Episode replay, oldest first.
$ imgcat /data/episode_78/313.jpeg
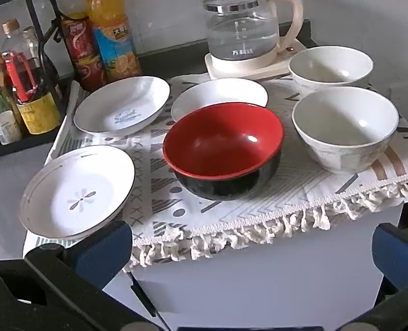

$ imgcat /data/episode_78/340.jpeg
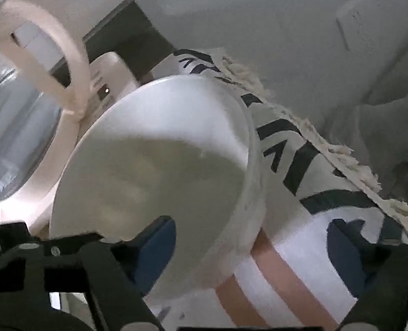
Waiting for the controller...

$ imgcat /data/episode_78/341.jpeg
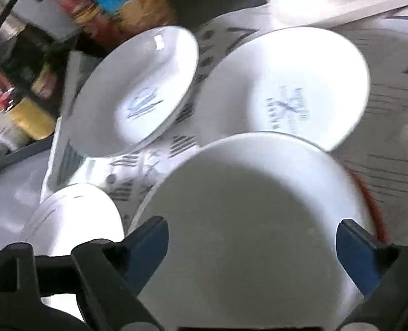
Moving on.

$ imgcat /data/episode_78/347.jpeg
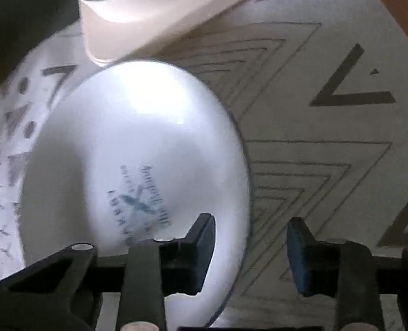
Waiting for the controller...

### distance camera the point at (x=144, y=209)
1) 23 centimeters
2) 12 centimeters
1

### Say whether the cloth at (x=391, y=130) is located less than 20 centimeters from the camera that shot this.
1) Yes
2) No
1

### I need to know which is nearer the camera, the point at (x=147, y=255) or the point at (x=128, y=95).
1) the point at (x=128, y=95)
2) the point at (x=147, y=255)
2

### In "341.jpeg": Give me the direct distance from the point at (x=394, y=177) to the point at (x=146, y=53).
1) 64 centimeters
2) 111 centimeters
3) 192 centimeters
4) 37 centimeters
4

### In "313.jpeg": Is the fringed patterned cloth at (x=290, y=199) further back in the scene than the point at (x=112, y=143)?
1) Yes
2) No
2

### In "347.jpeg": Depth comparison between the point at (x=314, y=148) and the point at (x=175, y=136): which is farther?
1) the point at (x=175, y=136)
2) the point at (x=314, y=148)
1

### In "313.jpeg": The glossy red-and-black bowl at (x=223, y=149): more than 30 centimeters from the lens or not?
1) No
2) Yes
2

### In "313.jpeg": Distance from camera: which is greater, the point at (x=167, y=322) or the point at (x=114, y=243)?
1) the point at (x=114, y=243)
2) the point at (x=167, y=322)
2

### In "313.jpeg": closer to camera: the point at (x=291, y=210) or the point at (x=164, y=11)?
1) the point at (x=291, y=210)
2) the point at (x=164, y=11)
1

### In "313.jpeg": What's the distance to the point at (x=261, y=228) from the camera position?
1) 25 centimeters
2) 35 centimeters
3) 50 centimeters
3

